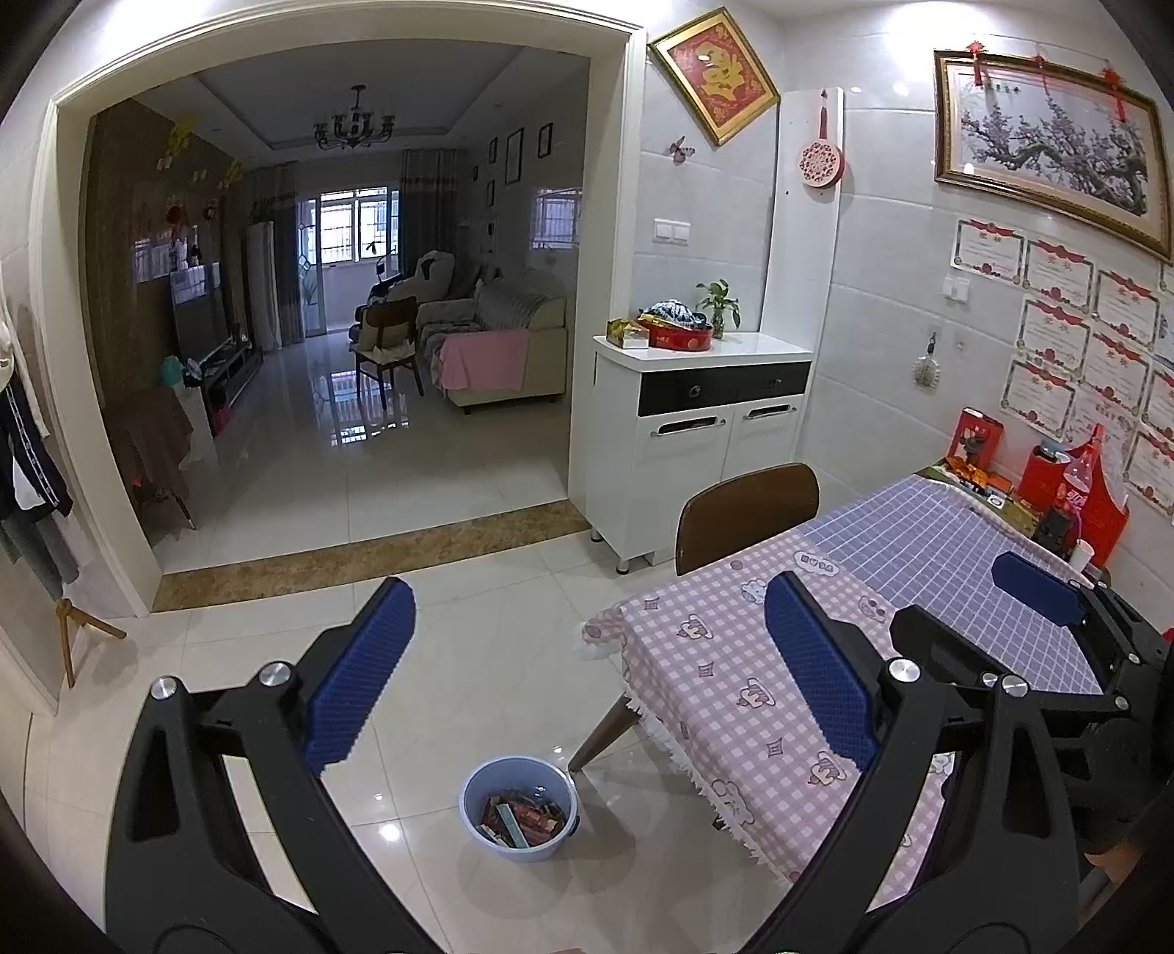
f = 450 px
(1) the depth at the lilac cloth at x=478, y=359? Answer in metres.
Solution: 2.927 metres
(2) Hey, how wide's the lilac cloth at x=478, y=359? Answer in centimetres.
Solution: 39.9 centimetres
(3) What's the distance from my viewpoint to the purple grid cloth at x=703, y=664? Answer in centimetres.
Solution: 57.3 centimetres
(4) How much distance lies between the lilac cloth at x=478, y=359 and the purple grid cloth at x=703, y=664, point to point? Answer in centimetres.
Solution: 268.4 centimetres
